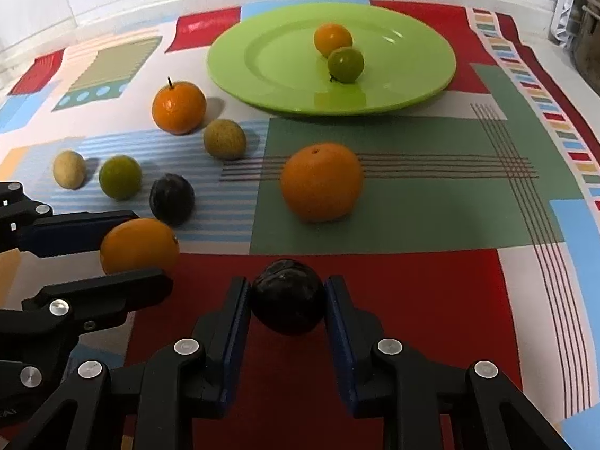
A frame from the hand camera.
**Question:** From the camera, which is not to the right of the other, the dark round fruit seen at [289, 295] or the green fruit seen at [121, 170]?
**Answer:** the green fruit

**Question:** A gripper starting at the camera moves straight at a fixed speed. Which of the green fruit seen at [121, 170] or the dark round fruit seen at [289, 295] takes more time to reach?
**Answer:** the green fruit

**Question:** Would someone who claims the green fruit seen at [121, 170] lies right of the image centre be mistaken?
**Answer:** yes

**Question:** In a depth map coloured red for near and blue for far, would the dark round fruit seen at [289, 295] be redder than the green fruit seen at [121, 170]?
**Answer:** yes

